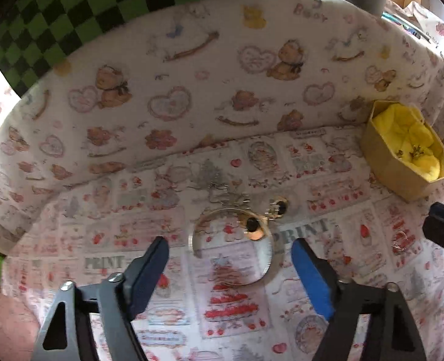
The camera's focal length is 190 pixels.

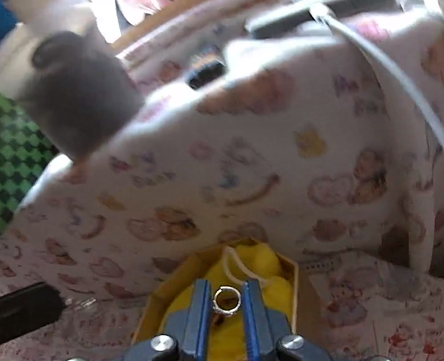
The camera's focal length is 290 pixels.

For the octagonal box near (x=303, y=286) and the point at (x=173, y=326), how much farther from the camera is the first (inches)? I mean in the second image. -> approx. 2.3 inches
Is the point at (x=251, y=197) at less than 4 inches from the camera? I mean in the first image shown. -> no
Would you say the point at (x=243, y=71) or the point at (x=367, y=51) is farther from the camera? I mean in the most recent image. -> the point at (x=243, y=71)
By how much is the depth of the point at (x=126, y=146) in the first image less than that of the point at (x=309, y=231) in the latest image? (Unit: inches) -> 1.1 inches
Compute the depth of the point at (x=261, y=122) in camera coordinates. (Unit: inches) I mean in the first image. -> approx. 6.9 inches
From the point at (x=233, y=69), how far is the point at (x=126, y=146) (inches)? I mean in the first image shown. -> approx. 4.7 inches
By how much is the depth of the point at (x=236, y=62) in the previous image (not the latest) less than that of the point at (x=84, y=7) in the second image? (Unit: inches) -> 1.6 inches
